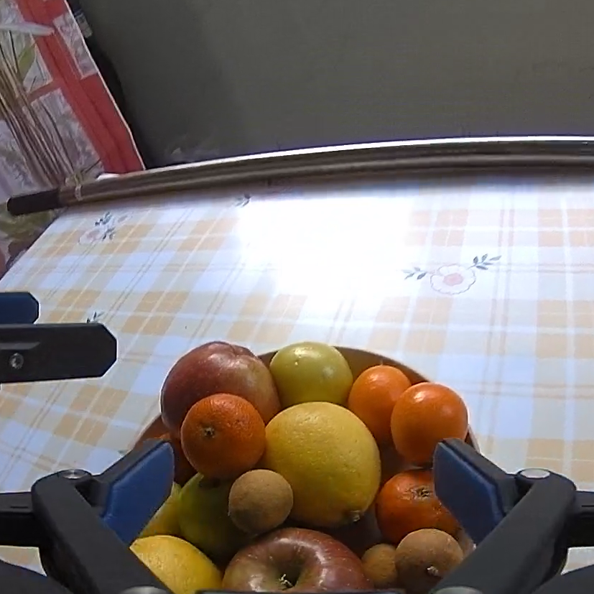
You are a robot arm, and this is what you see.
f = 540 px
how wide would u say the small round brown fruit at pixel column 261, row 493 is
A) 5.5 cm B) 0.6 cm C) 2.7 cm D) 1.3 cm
C
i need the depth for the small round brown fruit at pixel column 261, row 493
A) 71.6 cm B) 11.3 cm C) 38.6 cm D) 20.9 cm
D
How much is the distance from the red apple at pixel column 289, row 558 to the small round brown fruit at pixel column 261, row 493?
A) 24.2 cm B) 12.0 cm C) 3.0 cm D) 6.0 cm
C
